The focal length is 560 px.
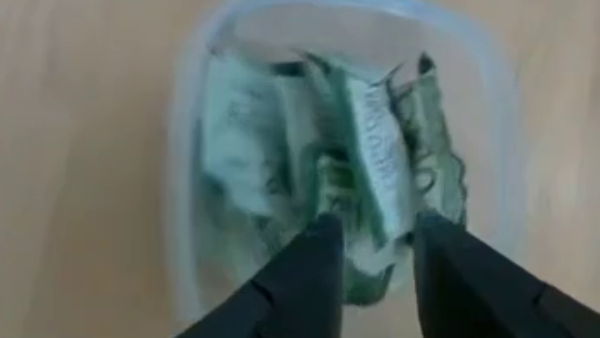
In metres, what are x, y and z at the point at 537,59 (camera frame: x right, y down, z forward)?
(0.093, -0.043, 0.213)

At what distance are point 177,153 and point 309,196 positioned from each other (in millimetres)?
55

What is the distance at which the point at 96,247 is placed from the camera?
0.143 meters

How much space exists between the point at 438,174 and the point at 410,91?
0.80 inches

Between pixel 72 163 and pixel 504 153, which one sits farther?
pixel 504 153

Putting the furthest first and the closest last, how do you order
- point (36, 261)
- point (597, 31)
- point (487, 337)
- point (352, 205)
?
point (597, 31)
point (36, 261)
point (352, 205)
point (487, 337)

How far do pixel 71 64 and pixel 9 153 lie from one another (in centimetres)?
2.7

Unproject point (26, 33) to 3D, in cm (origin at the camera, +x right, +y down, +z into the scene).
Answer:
(-6.8, -3.4, 13.7)

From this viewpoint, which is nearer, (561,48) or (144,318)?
(144,318)

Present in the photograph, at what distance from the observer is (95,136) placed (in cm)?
14.3

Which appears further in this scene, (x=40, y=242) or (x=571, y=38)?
(x=571, y=38)

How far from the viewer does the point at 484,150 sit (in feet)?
0.654

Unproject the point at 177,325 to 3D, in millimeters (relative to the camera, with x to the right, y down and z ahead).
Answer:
(-33, 42, 152)

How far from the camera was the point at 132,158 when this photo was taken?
147mm

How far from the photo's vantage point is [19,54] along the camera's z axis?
13.7 centimetres

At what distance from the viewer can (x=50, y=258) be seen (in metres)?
0.138

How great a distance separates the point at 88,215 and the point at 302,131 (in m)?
0.064

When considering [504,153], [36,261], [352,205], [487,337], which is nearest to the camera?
[487,337]

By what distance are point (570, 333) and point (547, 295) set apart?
0.010 metres

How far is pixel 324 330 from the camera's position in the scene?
0.238 ft

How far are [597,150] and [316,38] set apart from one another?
13.3 cm

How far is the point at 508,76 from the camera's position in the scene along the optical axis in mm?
206

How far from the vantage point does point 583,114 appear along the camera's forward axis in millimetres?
223
